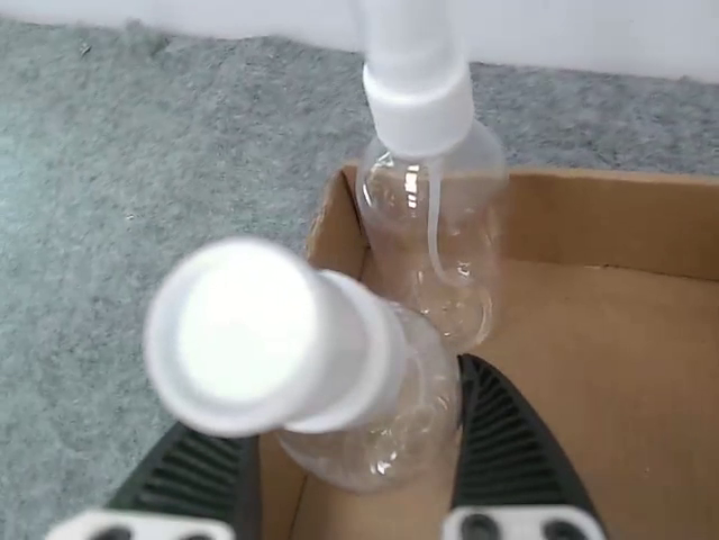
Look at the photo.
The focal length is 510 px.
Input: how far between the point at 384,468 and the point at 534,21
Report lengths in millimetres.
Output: Close to 302 mm.
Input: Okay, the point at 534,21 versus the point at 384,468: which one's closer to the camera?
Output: The point at 384,468 is closest.
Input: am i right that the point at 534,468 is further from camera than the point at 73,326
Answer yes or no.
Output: No
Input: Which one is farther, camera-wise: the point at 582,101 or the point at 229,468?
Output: Probably the point at 582,101.
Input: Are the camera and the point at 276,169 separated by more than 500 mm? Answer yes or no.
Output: No
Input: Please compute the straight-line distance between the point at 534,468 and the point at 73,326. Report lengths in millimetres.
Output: That's roughly 299 mm.
